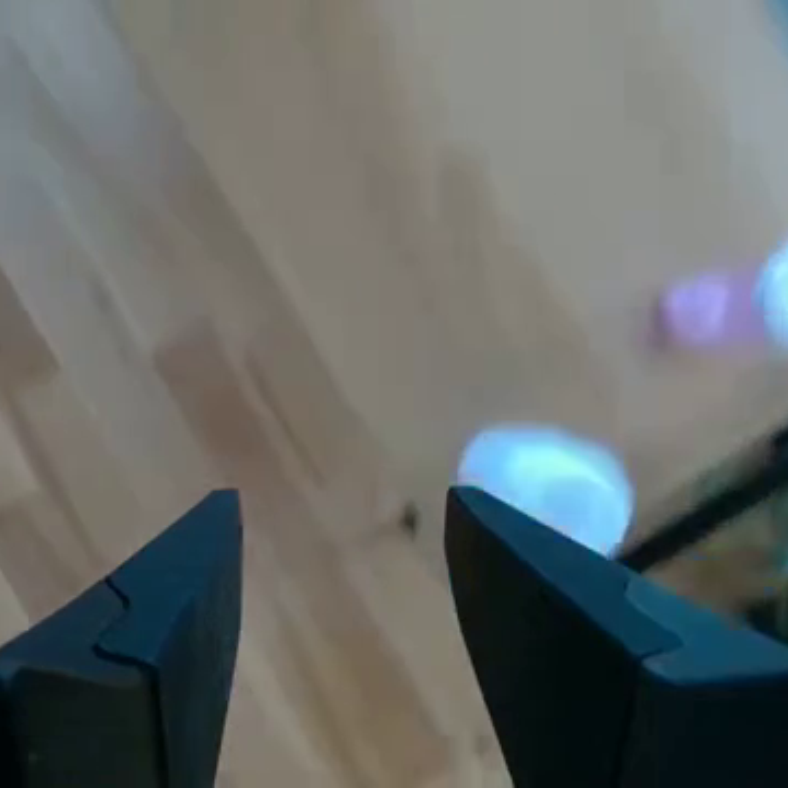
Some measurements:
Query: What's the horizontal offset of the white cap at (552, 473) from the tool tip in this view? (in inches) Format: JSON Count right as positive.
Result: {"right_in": 2.3}
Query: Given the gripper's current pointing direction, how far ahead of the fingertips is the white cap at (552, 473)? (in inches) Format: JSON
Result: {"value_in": 2.7}
